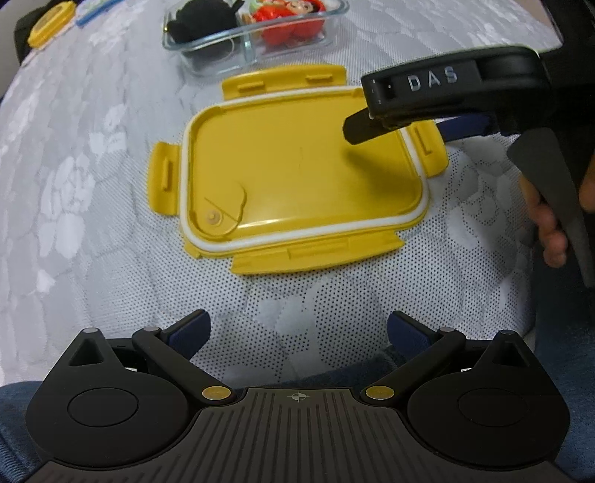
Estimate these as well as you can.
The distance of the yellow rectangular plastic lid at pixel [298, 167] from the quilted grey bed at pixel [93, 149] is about 22 cm.
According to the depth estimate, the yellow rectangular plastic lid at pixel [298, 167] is 20 cm from the camera.
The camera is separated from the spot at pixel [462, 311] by 17 cm.
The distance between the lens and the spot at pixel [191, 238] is 19 cm.
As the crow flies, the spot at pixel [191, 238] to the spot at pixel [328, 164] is 11 cm.
